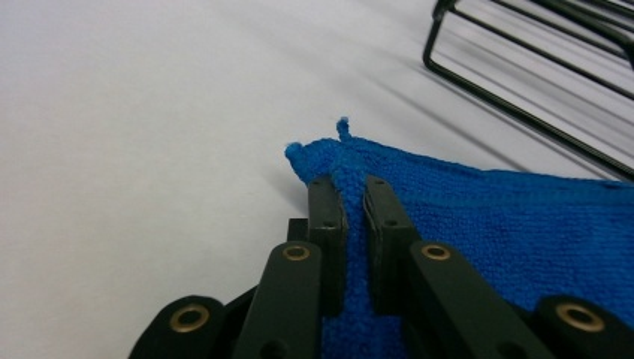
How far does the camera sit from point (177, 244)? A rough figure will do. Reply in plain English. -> It's 5 inches away.
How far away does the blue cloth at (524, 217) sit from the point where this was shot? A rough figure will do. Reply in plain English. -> 4 inches from the camera.
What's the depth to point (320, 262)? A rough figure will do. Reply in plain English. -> About 3 inches from the camera.
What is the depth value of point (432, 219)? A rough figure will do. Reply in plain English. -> I'd estimate 4 inches.
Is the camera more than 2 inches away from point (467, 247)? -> yes
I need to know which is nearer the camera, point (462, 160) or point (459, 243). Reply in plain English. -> Closer: point (459, 243)
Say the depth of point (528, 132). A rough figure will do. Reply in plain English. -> It's 6 inches away.
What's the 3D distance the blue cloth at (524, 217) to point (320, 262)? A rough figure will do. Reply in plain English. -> About 3 inches, straight-line.
